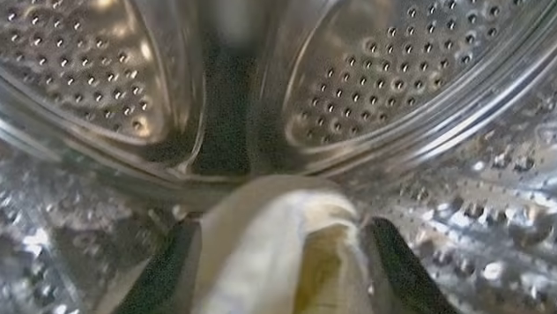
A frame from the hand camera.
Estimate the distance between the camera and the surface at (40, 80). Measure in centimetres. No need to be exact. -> 34 cm
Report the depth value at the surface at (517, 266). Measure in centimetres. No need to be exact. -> 27 cm
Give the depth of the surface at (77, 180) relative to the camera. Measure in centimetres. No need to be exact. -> 35 cm
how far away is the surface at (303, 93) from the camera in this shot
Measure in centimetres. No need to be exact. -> 35 cm
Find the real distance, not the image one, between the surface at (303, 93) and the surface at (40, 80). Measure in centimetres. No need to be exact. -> 21 cm
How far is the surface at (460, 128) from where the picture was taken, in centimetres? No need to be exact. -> 34 cm
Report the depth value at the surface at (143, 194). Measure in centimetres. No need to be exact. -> 37 cm
